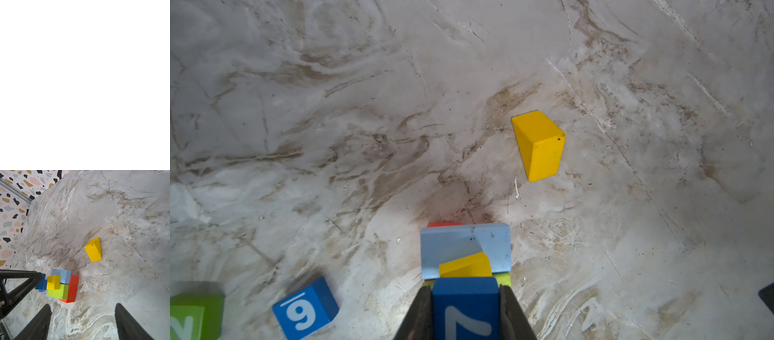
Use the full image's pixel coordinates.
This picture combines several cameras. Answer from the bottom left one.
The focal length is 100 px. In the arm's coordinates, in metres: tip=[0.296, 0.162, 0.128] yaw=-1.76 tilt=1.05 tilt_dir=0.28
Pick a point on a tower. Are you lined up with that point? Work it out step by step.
Tower: pixel (65, 286)
Going straight down, the gripper lands at: (120, 304)
Gap right in the picture ≈ -0.102 m
Gap up in the picture ≈ 0.034 m
Picture right, in the arm's axes = (cos(yaw), sin(yaw)) = (cos(-1.76), sin(-1.76)) = (-0.188, -0.982)
Picture up, in the arm's axes = (-sin(yaw), cos(yaw)) = (0.982, -0.188)
Move = gap right * picture right + gap up * picture up = -0.102 * (-0.188, -0.982) + 0.034 * (0.982, -0.188) = (0.053, 0.094) m
New position = tip + move = (0.296, 0.162) + (0.053, 0.094) = (0.349, 0.256) m
Distance to move = sqrt(0.053^2 + 0.094^2) = 0.108 m
Lined up (within 0.02 m)? 0.108 >= 0.02, so no
